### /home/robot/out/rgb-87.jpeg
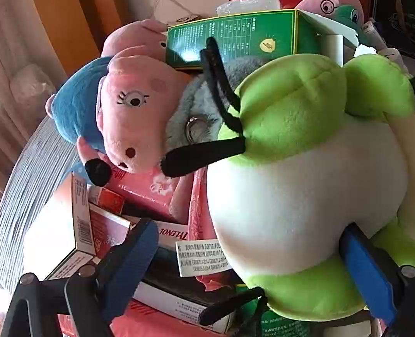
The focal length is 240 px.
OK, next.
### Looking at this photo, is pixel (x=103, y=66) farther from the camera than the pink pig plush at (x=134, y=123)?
Yes

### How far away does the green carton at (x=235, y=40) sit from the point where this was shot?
Around 165 millimeters

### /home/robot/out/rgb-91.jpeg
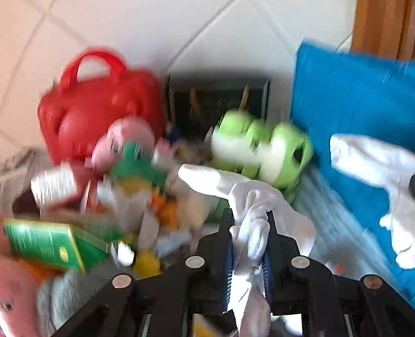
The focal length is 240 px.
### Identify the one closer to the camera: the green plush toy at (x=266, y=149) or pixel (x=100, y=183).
Pixel (x=100, y=183)

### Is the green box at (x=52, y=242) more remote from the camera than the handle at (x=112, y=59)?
No

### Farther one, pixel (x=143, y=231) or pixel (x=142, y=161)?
Pixel (x=142, y=161)

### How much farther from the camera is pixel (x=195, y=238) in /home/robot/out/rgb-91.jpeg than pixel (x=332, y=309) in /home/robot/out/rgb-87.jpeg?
260 millimeters

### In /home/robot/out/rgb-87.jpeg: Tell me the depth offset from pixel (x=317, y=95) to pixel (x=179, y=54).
Around 132 millimeters

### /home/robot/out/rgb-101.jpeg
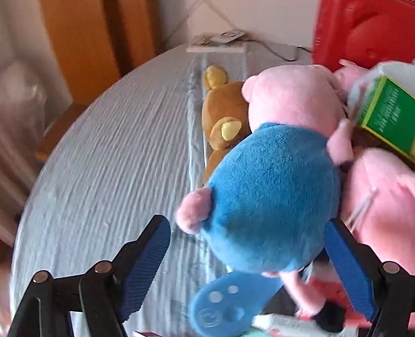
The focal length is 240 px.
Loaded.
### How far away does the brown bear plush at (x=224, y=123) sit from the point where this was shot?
Around 219 millimeters

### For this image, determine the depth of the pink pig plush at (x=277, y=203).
Around 126 millimeters

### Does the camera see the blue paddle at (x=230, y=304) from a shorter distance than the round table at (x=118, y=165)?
Yes

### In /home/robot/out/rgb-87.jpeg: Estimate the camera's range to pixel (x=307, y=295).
Around 83 millimeters

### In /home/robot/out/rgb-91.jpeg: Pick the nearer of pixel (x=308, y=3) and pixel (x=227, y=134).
Pixel (x=227, y=134)

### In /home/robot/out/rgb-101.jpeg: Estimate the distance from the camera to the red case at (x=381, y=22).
Around 264 millimeters

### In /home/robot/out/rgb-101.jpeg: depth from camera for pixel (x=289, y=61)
Around 506 millimeters

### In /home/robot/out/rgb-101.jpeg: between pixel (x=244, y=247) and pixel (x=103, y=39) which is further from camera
Pixel (x=103, y=39)

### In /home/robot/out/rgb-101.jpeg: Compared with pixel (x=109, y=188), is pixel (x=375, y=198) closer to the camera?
Yes

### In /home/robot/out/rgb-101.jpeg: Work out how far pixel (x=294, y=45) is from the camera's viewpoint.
Around 589 millimeters

